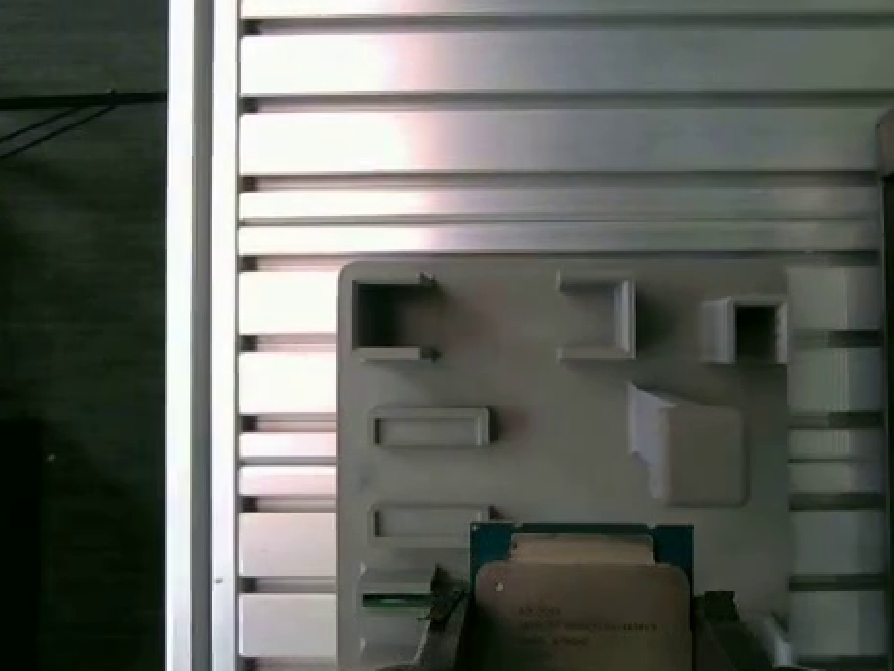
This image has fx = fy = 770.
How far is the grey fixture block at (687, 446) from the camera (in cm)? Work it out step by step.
True span: about 3.1 cm
Endpoints: (687, 401), (687, 504)
Apparent span = 504 - 401 = 103 px
Depth = focal length * true span / apparent span = 770 * 3.1 / 103 = 23.2 cm
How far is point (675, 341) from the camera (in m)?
0.374
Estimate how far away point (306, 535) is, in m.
0.381
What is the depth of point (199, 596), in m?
0.383
